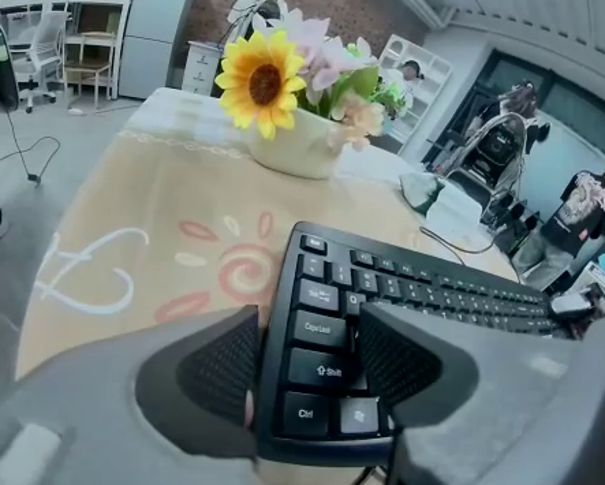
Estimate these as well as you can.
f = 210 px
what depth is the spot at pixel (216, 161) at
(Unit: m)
0.204 m

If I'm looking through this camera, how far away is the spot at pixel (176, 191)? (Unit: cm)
15.5 cm

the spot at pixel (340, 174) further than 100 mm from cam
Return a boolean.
true

